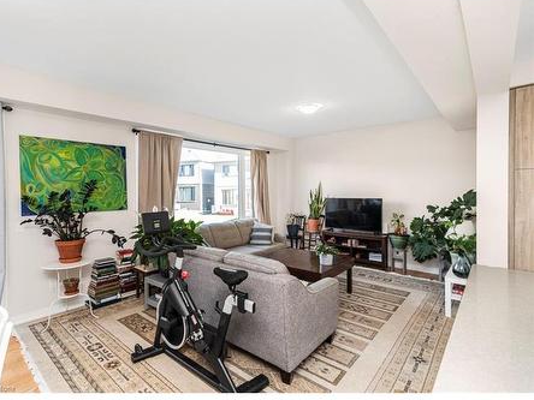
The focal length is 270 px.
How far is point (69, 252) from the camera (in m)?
2.90
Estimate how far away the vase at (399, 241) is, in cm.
423.0
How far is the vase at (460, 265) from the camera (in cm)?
279.1
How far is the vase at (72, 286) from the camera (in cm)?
294.8
